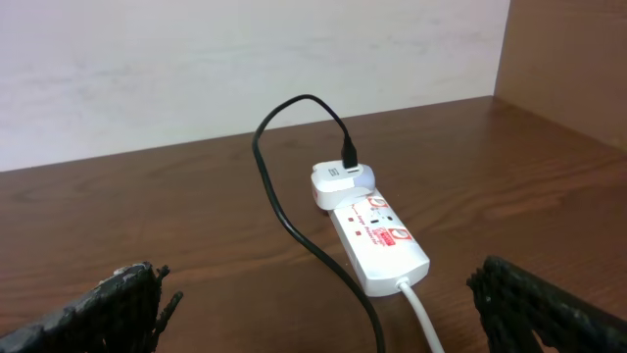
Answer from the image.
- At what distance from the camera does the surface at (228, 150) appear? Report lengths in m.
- 0.556 m.
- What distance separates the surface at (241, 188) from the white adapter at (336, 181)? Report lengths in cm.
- 16.4 cm.
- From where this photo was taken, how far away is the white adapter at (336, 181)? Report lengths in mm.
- 341 mm.
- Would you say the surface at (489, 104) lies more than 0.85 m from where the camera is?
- No.
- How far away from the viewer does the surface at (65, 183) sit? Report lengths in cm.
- 50.4 cm.
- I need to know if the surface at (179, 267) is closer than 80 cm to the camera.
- Yes.
